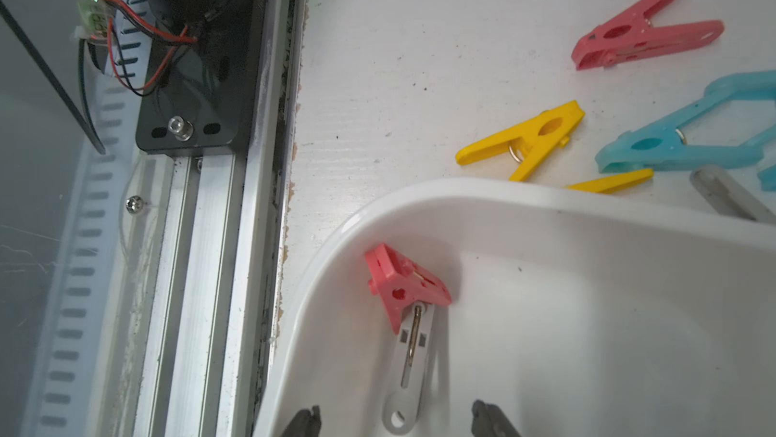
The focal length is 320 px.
Prompt: Scanning this image left to right, as in English, would you reach the red clothespin at 626,38 after or before the centre?
Response: after

Prompt: Sliding a ruler held flat across the picture from its bottom edge upward, which of the light blue clothespin at 655,146 or the red clothespin at 626,38 does the ruler reach first?
Response: the light blue clothespin

Prompt: Does the red clothespin at 626,38 fall inside the left half of the frame?
Response: no

Prompt: With the picture turned half a revolution, where would the light blue clothespin at 655,146 lie relative to the gripper, right or left?
Response: left

